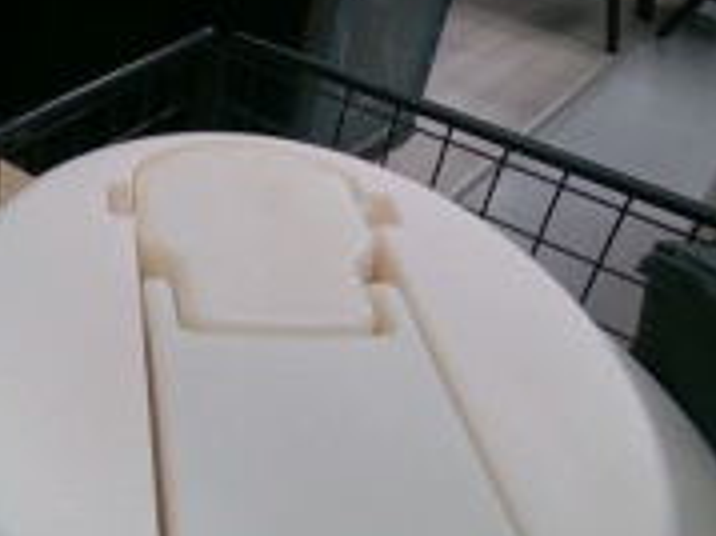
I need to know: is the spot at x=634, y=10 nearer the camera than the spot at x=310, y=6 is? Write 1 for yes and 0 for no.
0

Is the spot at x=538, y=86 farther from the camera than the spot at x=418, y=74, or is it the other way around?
the spot at x=538, y=86

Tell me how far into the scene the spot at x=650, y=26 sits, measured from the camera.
346 centimetres

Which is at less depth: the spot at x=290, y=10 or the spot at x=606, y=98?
the spot at x=290, y=10

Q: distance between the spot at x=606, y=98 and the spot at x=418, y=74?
94 centimetres

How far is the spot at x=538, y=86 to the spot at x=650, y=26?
103 centimetres

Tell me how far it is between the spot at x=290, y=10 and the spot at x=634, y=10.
264 centimetres

